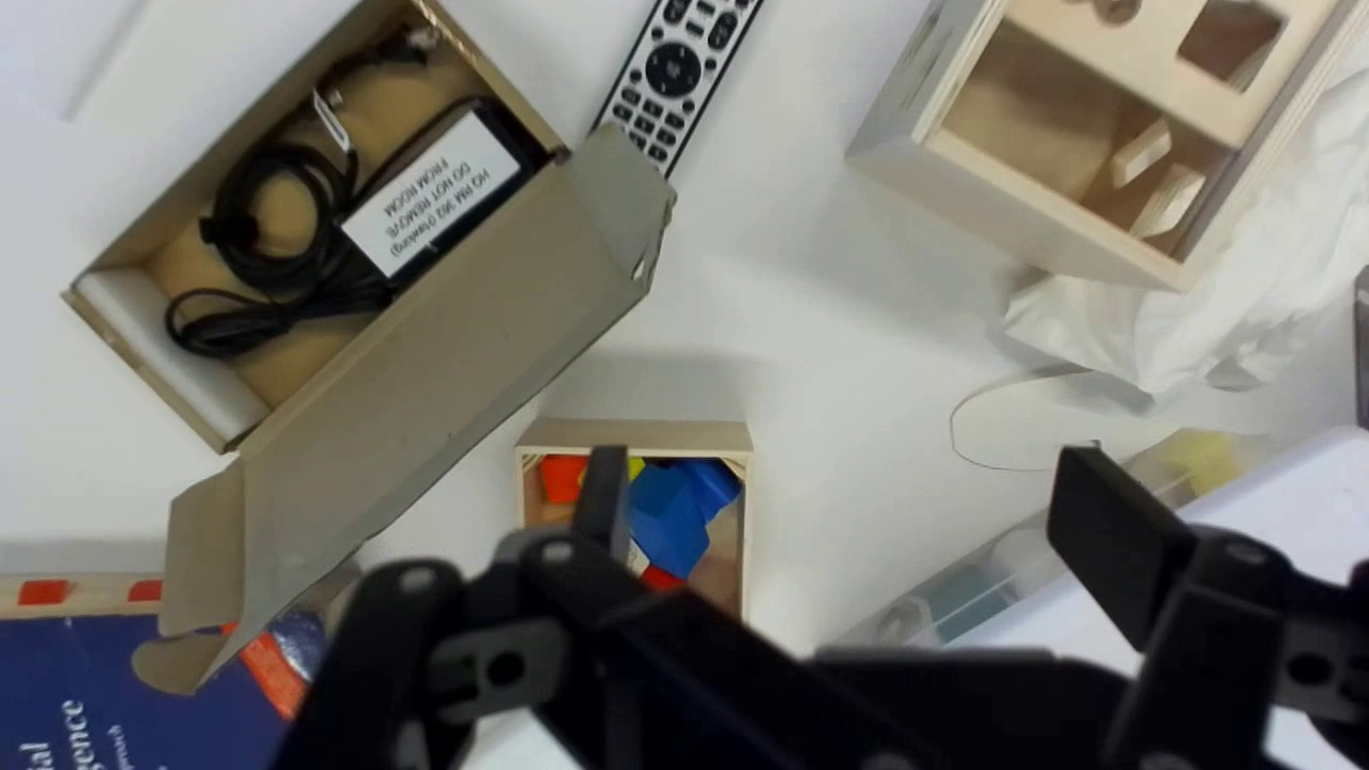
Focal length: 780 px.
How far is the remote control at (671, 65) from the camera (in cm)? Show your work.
Actual size ≈ 5.2 cm
Endpoints: (635, 46), (716, 89)
Size in pixels = √((716 - 635)² + (89 - 46)²) = 92 px
Depth = focal length × actual size / size in pixels = 780 × 5.2 / 92 = 44.1 cm
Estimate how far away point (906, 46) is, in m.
0.446
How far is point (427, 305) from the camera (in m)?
0.405
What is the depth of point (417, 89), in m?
0.440
